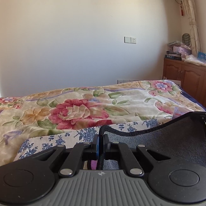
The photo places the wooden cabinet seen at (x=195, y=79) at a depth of 39.9 inches.
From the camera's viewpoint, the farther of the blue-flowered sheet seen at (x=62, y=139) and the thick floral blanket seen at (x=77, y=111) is the thick floral blanket.
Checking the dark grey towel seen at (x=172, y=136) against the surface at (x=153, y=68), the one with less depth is the dark grey towel seen at (x=172, y=136).
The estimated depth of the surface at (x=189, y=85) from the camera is 44.3 inches.
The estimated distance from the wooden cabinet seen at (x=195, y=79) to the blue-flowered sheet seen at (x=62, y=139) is 55.6 inches.
